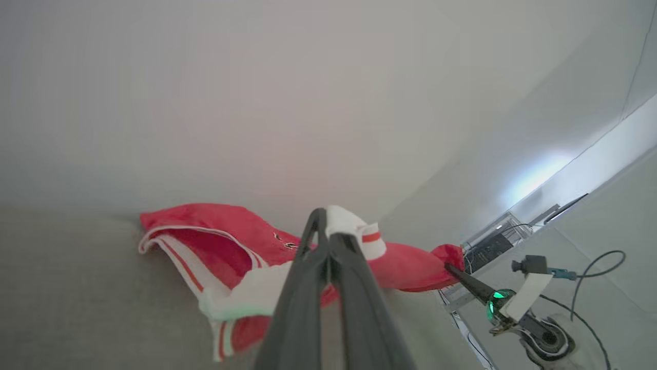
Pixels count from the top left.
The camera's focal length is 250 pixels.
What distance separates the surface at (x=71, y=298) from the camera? Roughly 17 cm.
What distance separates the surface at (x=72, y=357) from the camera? Roughly 15 cm.
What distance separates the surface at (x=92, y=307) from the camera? Roughly 18 cm.
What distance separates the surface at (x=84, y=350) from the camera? Roughly 16 cm.
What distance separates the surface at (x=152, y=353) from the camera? Roughly 18 cm.
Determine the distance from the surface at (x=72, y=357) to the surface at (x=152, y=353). Roughly 5 cm.
